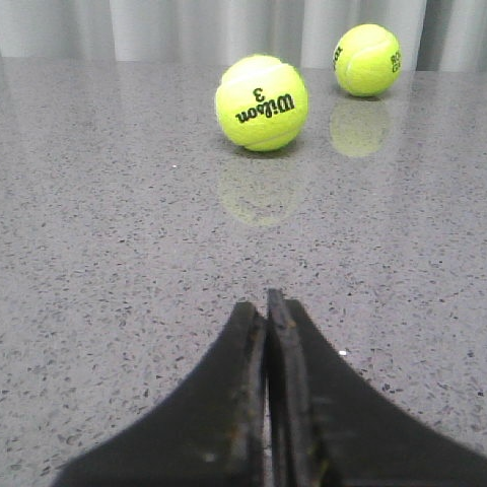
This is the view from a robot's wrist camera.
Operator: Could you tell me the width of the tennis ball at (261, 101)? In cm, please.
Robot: 6.6 centimeters
